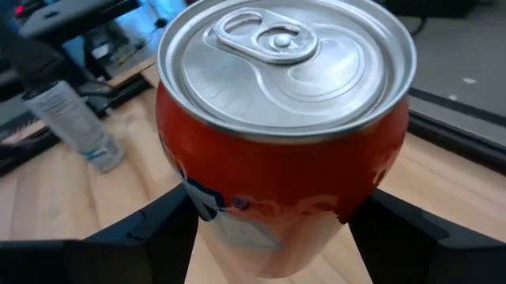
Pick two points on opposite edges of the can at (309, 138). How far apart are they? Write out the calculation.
Real span ~ 5.4 cm
Endpoints: (160, 138), (402, 138)
Span in pixels = 402 - 160 = 242 px
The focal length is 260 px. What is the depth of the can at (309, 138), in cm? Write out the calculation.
Distance from the camera = focal length * real span / span in pixels = 260 * 5.4 / 242 = 5.8 cm
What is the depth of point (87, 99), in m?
0.606
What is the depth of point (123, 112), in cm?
57.9
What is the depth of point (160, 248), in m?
0.067
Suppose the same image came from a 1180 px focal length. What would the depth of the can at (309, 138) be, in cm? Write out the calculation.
Distance from the camera = focal length * real span / span in pixels = 1180 * 5.4 / 242 = 26.3 cm
